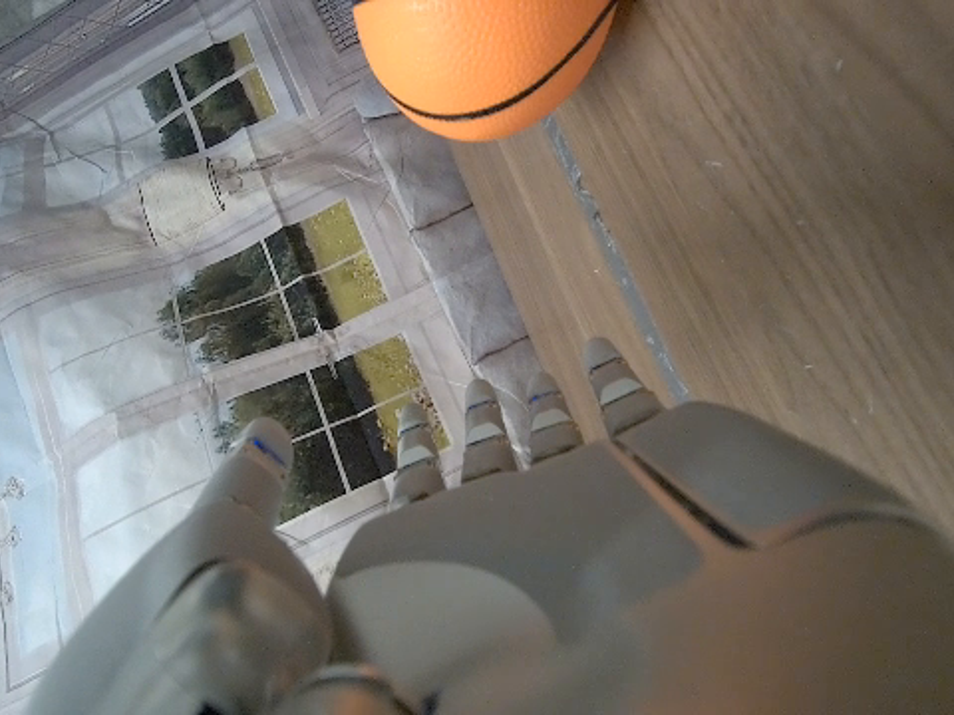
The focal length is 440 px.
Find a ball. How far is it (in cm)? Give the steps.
Location: (479, 62)
Edge pixels: (372, 70), (587, 70)
Apparent span = 587 - 372 = 215 px
Physical span: about 9.3 cm
Depth = focal length * physical span / apparent span = 440 * 9.3 / 215 = 19.0 cm
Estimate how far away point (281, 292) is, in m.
0.580
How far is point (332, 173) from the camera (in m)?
0.623
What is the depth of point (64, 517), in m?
0.499
